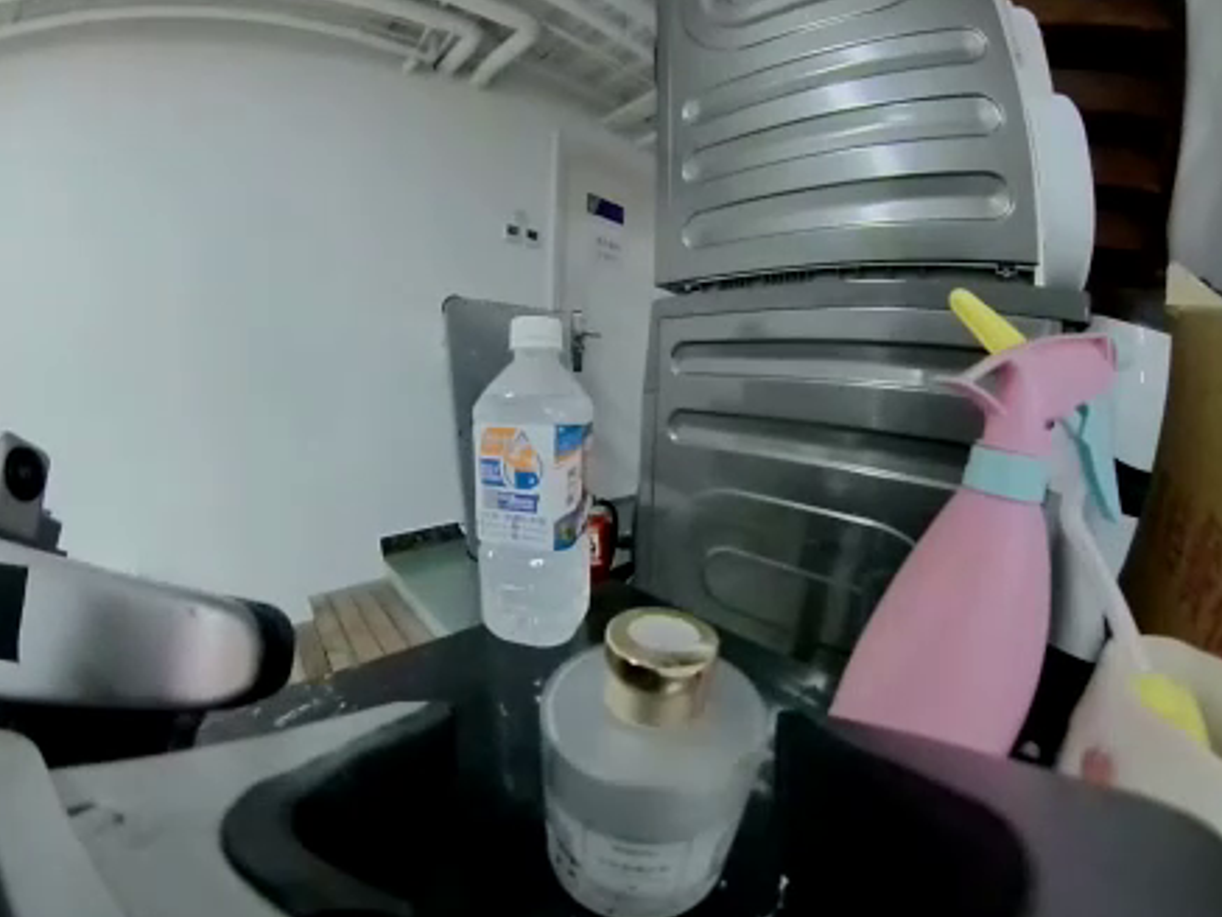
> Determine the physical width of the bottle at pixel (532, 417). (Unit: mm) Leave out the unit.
63
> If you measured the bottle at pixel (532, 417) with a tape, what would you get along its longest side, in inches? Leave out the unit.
8
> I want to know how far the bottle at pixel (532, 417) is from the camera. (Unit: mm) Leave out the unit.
227
